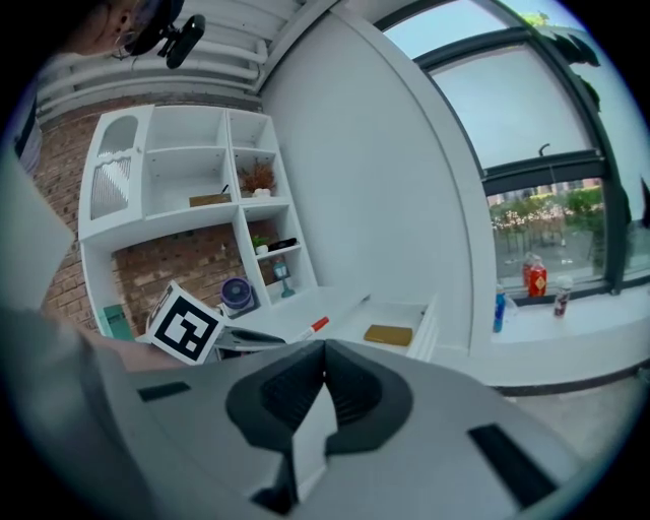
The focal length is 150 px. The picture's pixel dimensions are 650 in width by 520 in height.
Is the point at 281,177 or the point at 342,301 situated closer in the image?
the point at 342,301

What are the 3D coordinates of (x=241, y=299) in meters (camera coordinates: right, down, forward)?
(-0.412, 0.187, 0.677)

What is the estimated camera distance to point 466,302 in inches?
18.96

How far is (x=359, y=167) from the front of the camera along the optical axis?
2.083ft

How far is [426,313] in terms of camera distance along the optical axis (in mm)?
335

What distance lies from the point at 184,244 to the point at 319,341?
965 millimetres

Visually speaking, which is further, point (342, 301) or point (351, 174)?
point (351, 174)

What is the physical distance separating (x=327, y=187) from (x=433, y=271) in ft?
2.13

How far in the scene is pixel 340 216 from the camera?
2.505 feet

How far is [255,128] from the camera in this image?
78.4 centimetres

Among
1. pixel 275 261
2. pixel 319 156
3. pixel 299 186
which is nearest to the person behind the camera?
pixel 319 156

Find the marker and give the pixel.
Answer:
[317,326]

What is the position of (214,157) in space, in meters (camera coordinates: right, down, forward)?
(-0.576, -0.534, 0.600)

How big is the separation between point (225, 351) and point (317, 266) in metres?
0.81

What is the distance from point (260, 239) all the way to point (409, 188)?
2.328 feet

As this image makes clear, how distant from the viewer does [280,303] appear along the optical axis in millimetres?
694

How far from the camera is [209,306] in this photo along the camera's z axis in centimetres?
71.8

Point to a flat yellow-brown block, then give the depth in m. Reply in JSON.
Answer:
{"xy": [386, 334], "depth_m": 0.438}

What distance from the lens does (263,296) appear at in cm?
68.1
